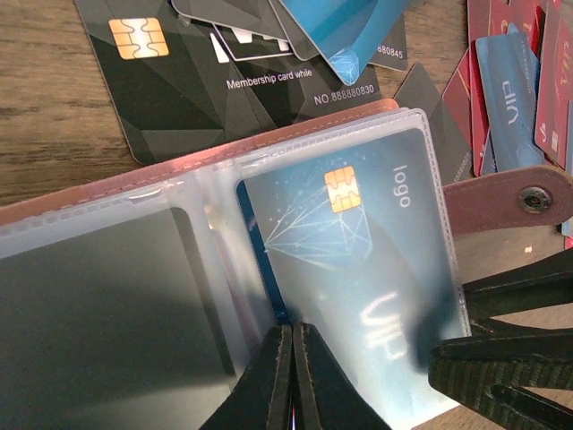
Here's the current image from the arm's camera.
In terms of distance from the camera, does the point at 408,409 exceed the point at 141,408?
yes
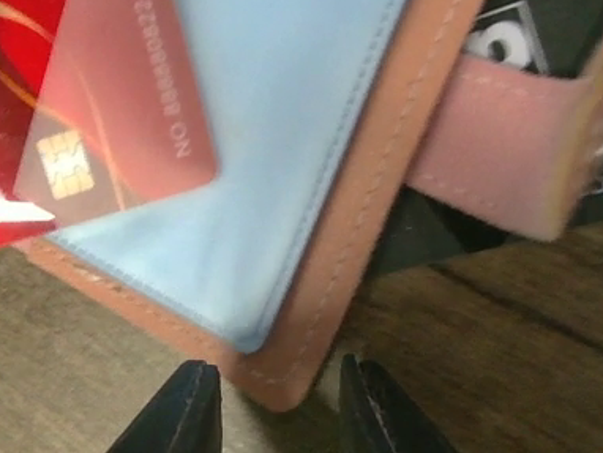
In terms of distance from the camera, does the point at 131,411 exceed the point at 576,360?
yes
